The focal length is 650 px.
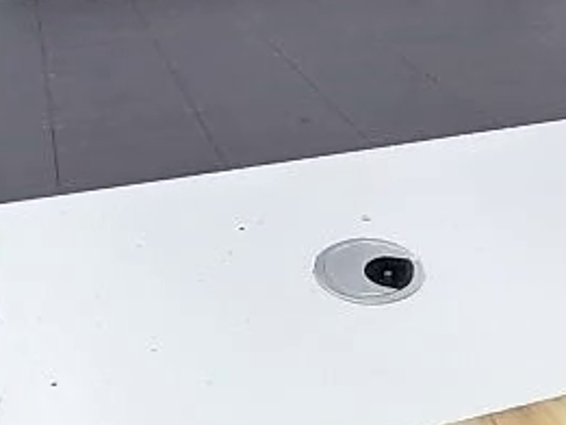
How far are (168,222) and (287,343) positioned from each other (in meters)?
0.134

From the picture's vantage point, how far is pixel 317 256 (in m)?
0.368

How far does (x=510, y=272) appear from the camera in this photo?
1.154 feet

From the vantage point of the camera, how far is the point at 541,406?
0.230 meters

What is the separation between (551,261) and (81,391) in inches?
10.05

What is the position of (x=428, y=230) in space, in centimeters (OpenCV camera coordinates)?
(8.8, 1.1, 39.0)

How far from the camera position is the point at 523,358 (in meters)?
0.291

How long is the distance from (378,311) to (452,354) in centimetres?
4.6

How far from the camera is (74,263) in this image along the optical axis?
372 mm

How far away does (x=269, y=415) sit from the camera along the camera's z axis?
0.880ft

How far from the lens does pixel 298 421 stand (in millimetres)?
265

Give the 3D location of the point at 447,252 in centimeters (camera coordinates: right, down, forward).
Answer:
(9.4, 2.3, 36.9)

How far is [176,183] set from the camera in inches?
17.77

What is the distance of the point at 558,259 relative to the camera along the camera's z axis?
0.361m

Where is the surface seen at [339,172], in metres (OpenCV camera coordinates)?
(0.040, -0.028, 0.460)
